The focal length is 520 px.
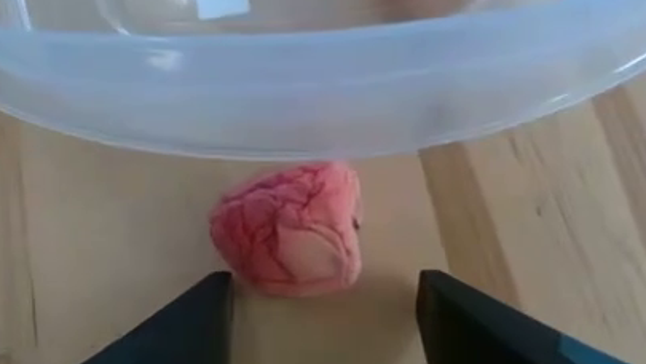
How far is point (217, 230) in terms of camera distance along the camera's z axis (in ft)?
0.351

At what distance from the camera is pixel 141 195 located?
0.379 feet

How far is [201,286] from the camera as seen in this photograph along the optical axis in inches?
3.77

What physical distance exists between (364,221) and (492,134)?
0.120 ft

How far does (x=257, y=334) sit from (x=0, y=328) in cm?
5.6

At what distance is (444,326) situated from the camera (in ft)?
0.305

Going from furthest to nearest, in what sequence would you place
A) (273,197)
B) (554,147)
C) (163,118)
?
(554,147) > (273,197) > (163,118)

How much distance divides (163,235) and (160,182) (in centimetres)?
1.2

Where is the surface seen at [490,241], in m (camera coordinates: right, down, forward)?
(0.037, 0.013, 0.118)

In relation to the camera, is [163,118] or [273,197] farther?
[273,197]

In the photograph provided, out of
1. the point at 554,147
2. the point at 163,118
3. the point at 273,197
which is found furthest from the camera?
the point at 554,147

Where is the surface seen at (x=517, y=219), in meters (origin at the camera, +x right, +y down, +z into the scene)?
(0.043, 0.009, 0.120)

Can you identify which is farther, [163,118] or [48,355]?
[48,355]

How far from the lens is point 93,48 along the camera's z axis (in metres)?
0.074

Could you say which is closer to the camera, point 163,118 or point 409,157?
point 163,118

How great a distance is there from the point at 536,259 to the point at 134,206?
90mm

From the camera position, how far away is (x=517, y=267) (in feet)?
0.383

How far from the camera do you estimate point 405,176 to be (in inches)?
4.74

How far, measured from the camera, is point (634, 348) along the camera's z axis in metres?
0.114

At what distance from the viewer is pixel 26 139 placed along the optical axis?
0.117 metres

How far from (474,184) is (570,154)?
0.94 inches

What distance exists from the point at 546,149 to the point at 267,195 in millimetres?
66

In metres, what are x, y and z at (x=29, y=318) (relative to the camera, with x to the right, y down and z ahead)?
(-0.064, 0.030, 0.107)
